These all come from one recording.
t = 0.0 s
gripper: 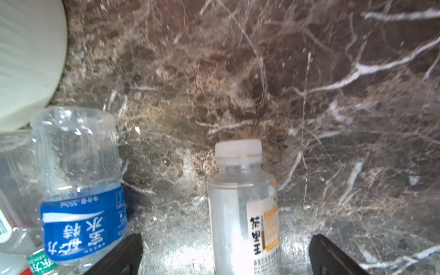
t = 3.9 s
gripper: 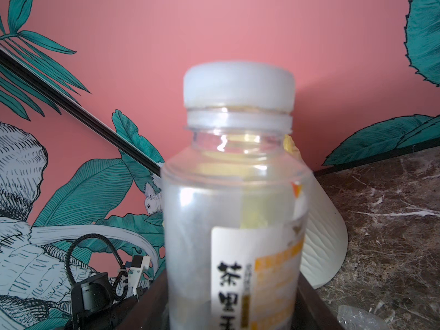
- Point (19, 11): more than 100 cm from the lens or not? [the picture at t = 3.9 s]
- No
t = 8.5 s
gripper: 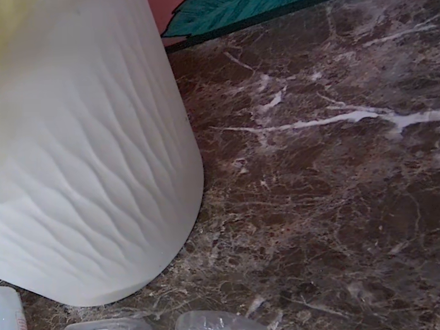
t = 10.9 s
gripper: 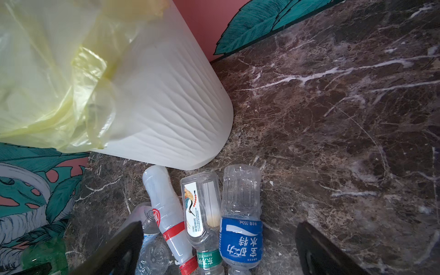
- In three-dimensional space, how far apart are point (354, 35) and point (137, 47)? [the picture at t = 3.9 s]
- Roughly 48.0 cm
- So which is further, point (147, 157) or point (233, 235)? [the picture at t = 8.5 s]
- Point (233, 235)
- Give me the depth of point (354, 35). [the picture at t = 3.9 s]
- Roughly 30.7 cm
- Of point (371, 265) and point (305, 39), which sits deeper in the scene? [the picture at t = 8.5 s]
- Point (305, 39)
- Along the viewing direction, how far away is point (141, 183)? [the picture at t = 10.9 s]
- Roughly 43.0 cm
